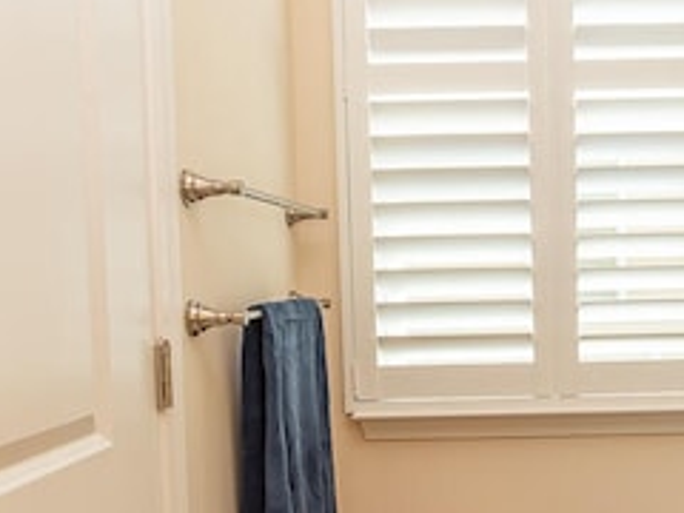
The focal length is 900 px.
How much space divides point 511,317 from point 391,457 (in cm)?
42

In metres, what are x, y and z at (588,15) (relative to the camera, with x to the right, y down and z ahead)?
(0.54, -0.52, 1.93)

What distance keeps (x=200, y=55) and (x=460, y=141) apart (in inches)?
27.4

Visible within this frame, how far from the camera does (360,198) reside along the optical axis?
6.61 ft

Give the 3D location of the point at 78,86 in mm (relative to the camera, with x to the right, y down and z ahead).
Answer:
(-267, -176, 1052)

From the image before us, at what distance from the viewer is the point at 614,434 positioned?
1.94 m

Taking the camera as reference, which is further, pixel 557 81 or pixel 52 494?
pixel 557 81

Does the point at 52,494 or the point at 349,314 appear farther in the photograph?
the point at 349,314

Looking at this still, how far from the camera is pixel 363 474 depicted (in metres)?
2.05

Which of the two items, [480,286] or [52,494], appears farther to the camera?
[480,286]

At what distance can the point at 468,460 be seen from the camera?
2.01 meters

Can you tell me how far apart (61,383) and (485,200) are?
117 cm

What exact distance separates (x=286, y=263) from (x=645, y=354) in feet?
2.62

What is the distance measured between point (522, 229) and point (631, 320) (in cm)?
31

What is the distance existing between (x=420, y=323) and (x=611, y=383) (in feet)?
1.45

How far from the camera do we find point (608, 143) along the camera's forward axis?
1920 mm

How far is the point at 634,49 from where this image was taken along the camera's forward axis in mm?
1913

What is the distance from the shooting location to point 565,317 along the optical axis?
192 cm

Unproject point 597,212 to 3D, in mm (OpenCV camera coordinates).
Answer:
(557, -98, 1920)

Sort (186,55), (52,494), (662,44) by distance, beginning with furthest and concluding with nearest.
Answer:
(662,44)
(186,55)
(52,494)

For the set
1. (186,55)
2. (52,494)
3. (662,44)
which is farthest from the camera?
(662,44)

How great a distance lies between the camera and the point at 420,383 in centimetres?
199

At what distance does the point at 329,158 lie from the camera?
6.80 ft
